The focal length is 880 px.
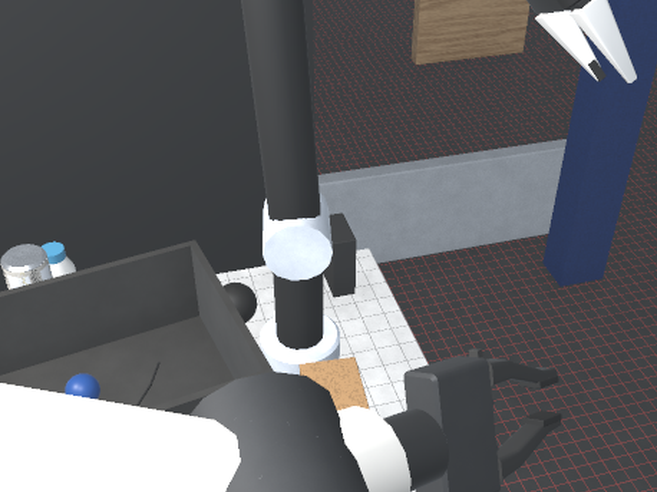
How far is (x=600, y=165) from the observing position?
2.177 metres

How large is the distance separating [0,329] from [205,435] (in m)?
0.646

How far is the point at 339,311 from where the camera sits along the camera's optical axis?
46.62 inches

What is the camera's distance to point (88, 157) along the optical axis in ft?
4.899

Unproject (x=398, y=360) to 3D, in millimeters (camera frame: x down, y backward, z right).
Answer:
(146, -1109, 88)

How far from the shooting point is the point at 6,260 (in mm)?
1058

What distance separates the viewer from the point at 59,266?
3.672ft

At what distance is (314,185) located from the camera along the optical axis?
3.116 ft

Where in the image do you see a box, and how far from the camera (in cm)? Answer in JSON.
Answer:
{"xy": [342, 258], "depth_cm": 117.0}

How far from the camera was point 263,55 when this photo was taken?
84.4cm

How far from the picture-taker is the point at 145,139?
1.502m

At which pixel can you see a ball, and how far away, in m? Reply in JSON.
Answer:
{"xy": [83, 386], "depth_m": 1.023}

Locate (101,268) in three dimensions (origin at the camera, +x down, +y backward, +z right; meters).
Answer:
(0.028, -1.067, -0.273)

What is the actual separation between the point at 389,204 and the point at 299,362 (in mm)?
1351
